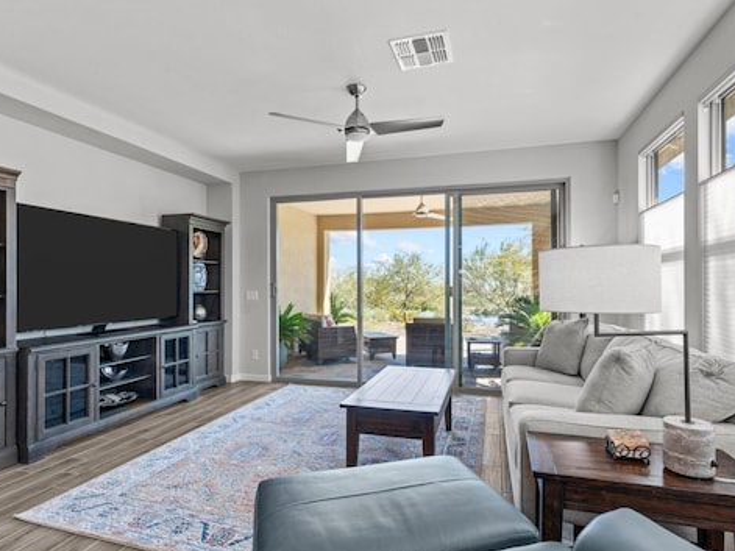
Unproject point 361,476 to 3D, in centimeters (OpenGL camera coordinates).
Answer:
(-2, -71, -158)

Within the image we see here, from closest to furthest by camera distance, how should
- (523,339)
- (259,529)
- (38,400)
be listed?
1. (259,529)
2. (38,400)
3. (523,339)

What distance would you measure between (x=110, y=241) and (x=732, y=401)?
4.45 metres

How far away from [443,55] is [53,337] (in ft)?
11.6

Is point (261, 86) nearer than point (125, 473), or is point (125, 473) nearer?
point (125, 473)

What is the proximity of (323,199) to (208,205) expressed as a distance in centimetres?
150

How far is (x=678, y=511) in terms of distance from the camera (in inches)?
54.0

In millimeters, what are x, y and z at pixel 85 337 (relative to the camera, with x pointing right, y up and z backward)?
(-2225, -498, -3607)

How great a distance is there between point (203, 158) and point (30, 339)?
2506 mm

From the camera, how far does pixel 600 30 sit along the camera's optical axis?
2.64m

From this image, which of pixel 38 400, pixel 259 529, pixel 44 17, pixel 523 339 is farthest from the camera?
pixel 523 339

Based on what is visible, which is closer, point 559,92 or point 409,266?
point 559,92

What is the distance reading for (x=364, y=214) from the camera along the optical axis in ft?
17.8

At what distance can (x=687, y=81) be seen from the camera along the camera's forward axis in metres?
2.99

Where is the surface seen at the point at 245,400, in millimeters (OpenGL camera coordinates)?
(-1242, -1283, -4615)

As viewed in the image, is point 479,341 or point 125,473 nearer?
point 125,473

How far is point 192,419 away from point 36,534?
73.1 inches

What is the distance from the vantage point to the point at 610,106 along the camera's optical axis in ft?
12.3

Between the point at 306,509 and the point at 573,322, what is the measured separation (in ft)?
10.1

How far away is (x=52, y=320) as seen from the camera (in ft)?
11.4

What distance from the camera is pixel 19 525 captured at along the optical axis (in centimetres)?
218

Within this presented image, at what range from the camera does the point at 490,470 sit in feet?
9.13

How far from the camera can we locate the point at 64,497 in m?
2.46
